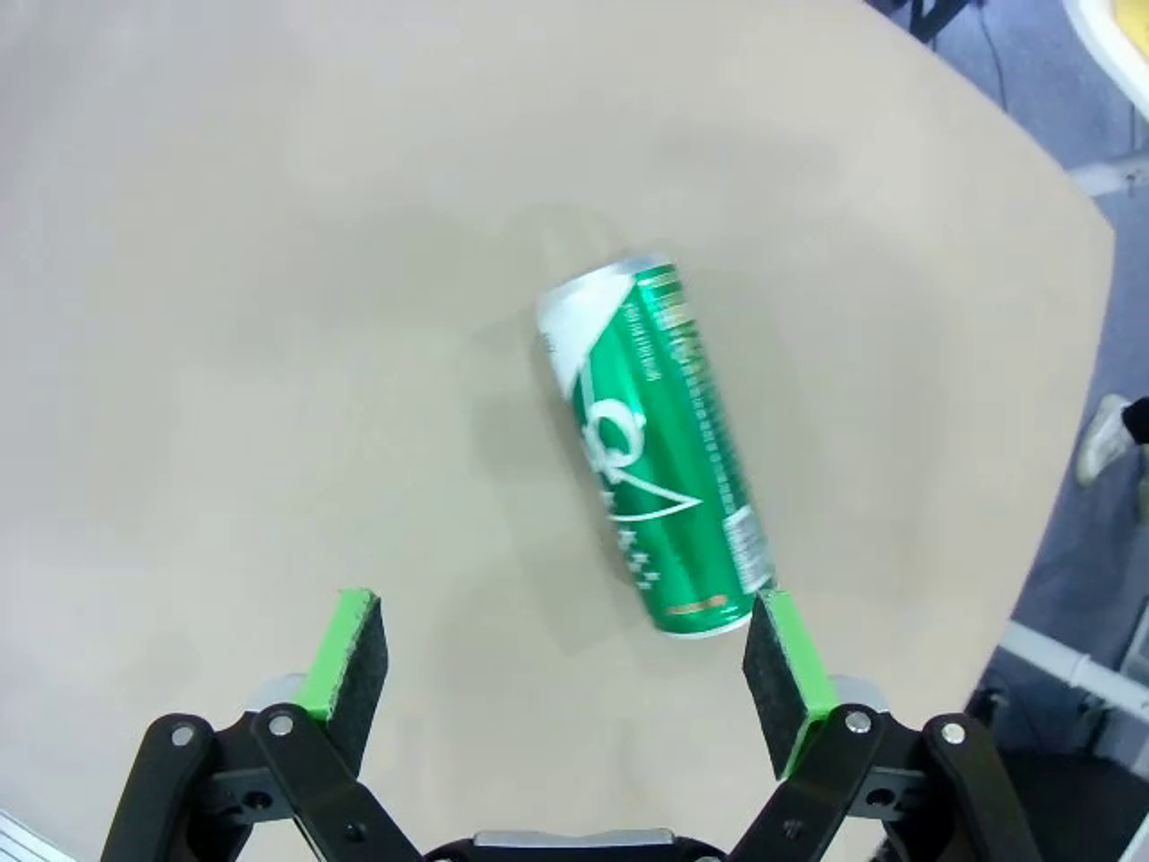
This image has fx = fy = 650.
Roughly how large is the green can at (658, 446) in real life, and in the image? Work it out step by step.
True span: about 13.1 cm
Edges: (598, 270), (722, 630)
Span in pixels = sqrt((722 - 598)^2 + (630 - 270)^2) = 381 px
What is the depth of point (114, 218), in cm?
21.4
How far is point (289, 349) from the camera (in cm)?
23.4
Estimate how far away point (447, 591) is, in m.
0.254
